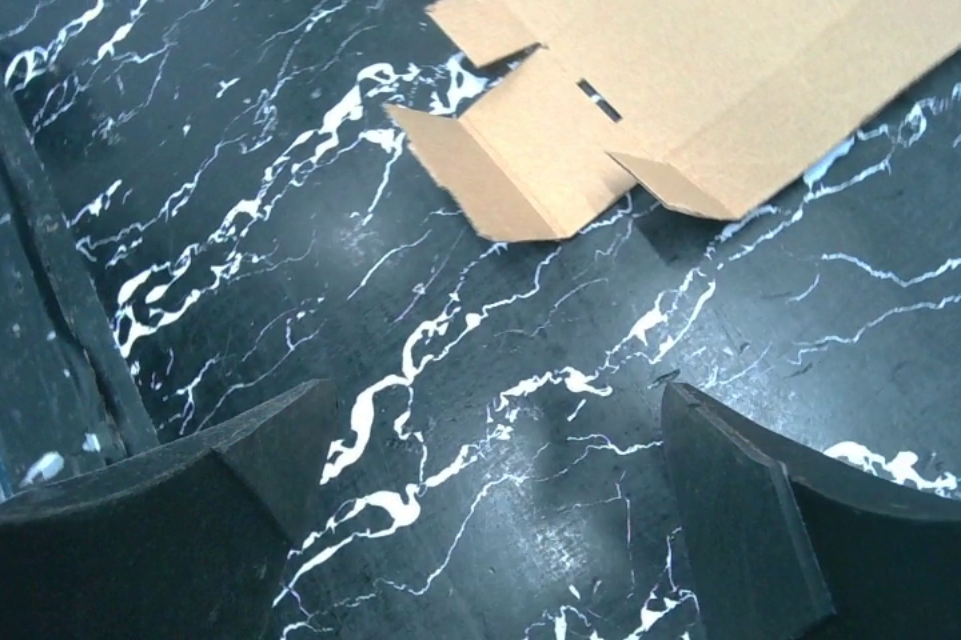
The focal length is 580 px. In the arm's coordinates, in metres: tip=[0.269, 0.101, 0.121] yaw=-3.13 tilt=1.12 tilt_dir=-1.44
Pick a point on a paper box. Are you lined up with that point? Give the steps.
Paper box: at (686, 99)
Going straight down, the gripper lands at: (564, 422)
Gap right in the picture ≈ 0.061 m
Gap up in the picture ≈ 0.143 m
Picture right, in the arm's axes = (cos(yaw), sin(yaw)) = (cos(-3.13), sin(-3.13)) = (-1.000, -0.012)
Picture up, in the arm's axes = (-sin(yaw), cos(yaw)) = (0.012, -1.000)
Move = gap right × picture right + gap up × picture up = 0.061 × (-1.000, -0.012) + 0.143 × (0.012, -1.000) = (-0.059, -0.144) m
Goal = tip + move = (0.269, 0.101) + (-0.059, -0.144) = (0.210, -0.043) m
Length of the move = √((-0.059)² + (-0.144)²) = 0.156 m
Lined up (within 0.02 m)? 0.156 ≥ 0.02, so no
